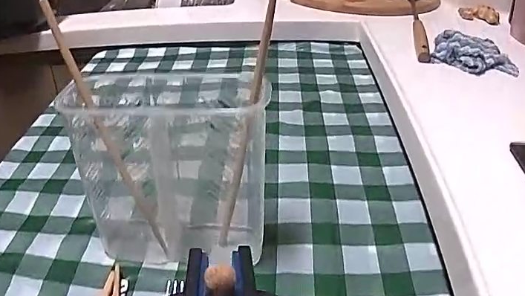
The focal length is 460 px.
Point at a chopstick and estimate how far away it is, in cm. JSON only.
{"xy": [79, 82], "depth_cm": 33.1}
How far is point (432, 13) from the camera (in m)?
0.775
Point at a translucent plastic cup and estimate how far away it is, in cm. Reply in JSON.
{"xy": [174, 130], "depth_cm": 31.3}
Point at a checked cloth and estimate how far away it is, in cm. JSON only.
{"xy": [5, 291], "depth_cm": 36.0}
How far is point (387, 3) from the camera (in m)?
0.776
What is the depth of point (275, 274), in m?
0.367
